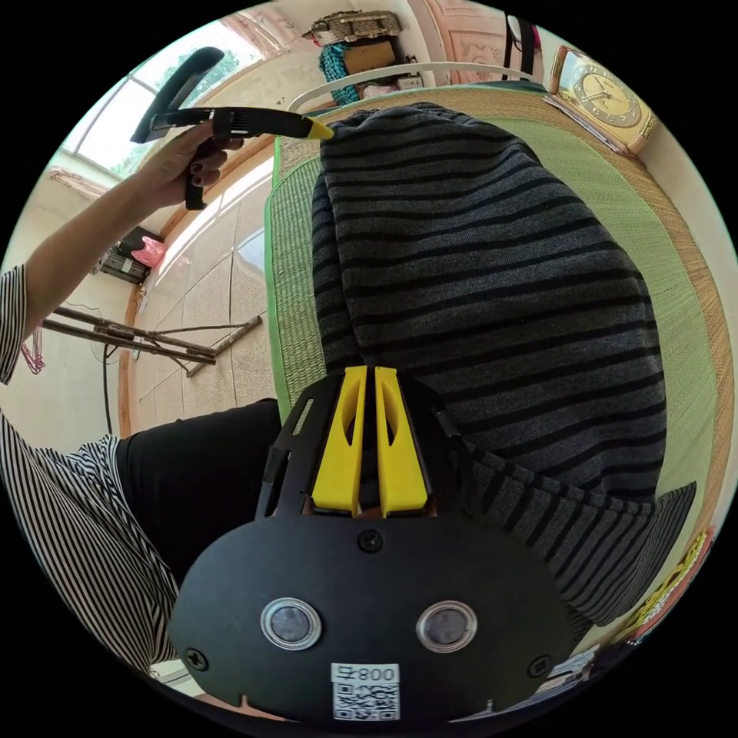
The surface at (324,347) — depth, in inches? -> 5.8
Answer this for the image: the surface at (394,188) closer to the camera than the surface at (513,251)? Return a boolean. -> False
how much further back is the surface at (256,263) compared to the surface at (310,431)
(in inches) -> 27.1
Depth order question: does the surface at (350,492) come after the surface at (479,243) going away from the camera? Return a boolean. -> False
